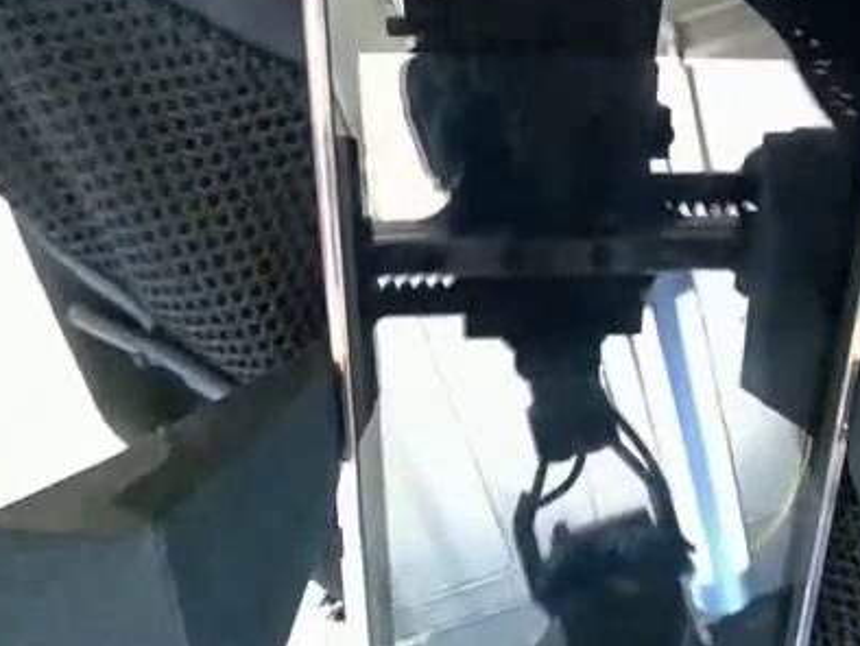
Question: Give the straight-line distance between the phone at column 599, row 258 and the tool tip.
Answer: Right now, the phone at column 599, row 258 is 2.5 cm from the gripper tips.

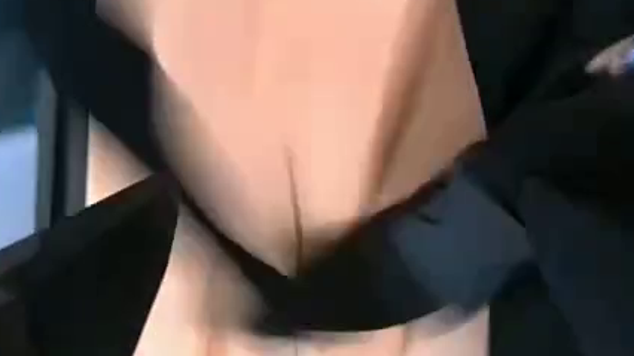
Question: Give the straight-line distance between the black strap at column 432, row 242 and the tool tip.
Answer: Right now, the black strap at column 432, row 242 is 4.6 cm from the gripper tips.

